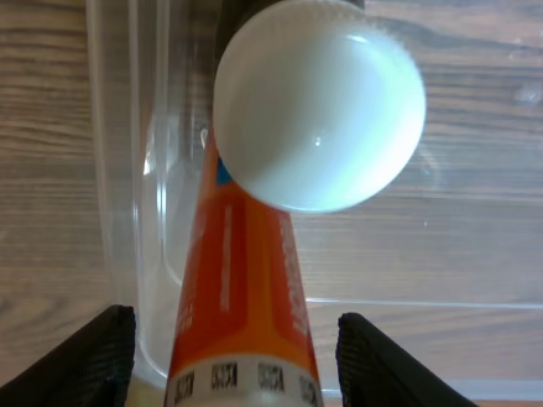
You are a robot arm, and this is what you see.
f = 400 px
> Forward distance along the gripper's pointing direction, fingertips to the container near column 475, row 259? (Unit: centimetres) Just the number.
11.7
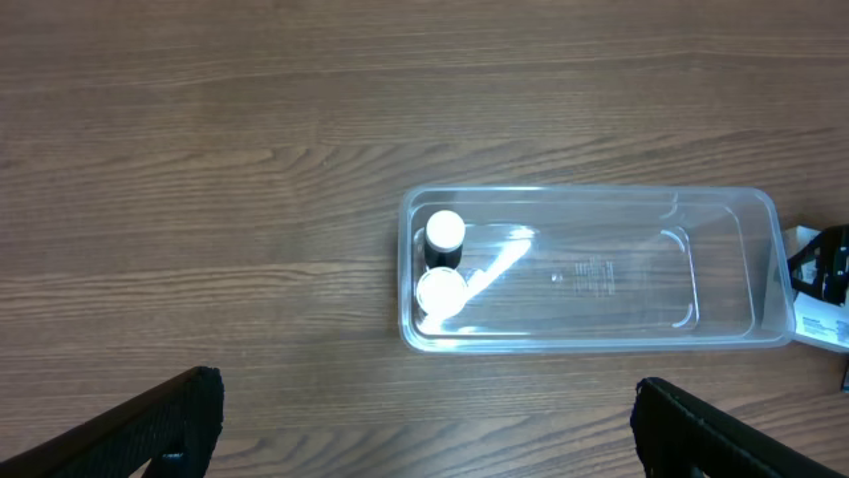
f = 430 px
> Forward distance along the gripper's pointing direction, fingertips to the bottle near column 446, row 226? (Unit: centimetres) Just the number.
22.5
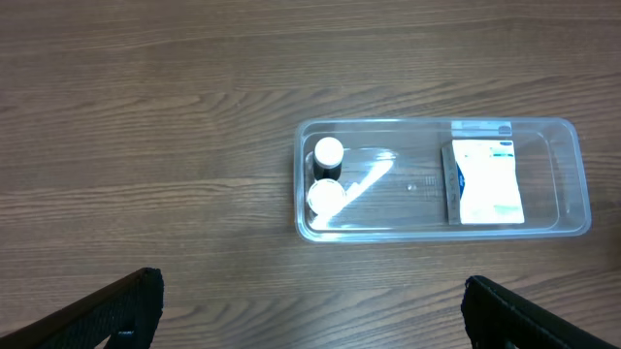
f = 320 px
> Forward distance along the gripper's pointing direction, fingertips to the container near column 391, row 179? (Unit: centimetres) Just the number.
31.8
